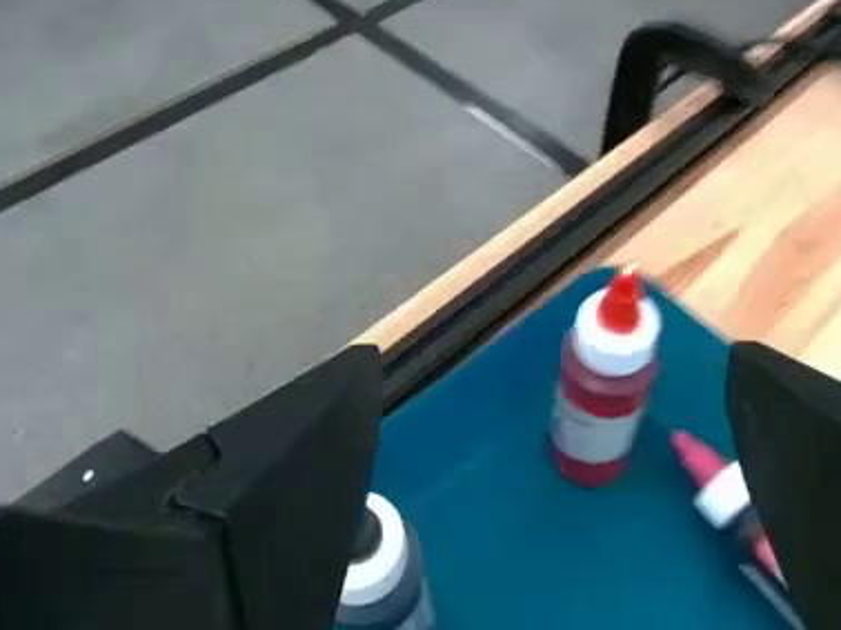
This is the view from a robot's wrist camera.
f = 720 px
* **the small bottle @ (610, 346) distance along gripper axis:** 5 in
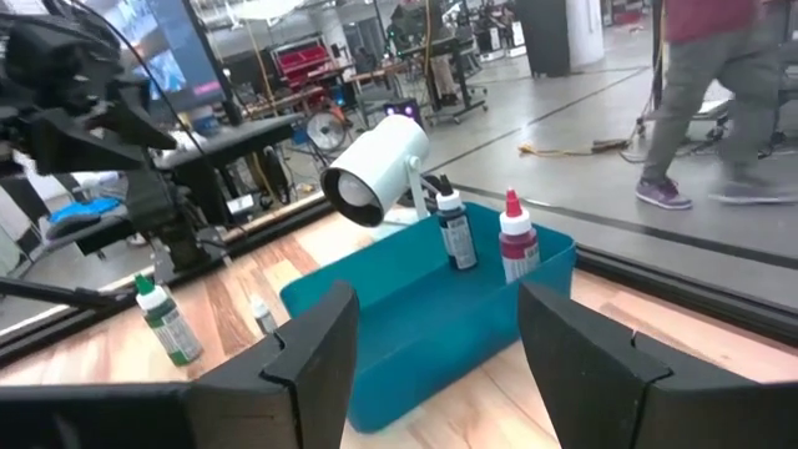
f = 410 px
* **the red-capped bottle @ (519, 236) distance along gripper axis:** 10 in
